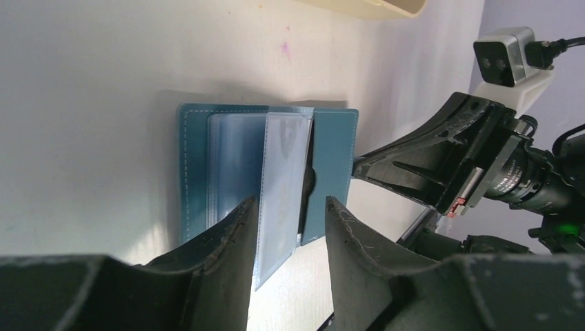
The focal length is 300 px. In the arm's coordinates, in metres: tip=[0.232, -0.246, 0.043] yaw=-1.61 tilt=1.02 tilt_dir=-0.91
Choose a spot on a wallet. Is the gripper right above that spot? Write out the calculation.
Wallet: pixel (267, 153)
Where the gripper would land: (264, 193)
Gap right in the image ≈ 0.000 m
Gap up in the image ≈ 0.022 m
Image right, in the arm's axes = (cos(yaw), sin(yaw)) = (cos(-1.61), sin(-1.61)) = (-0.039, -0.999)
Image up, in the arm's axes = (-sin(yaw), cos(yaw)) = (0.999, -0.039)
Move = gap right × image right + gap up × image up = 0.000 × (-0.039, -0.999) + 0.022 × (0.999, -0.039) = (0.022, -0.001) m
New position = tip + move = (0.232, -0.246) + (0.022, -0.001) = (0.254, -0.247) m
Distance to move = √(0.022² + (-0.001)²) = 0.022 m
Lined up (within 0.02 m)? 0.022 ≥ 0.02, so no
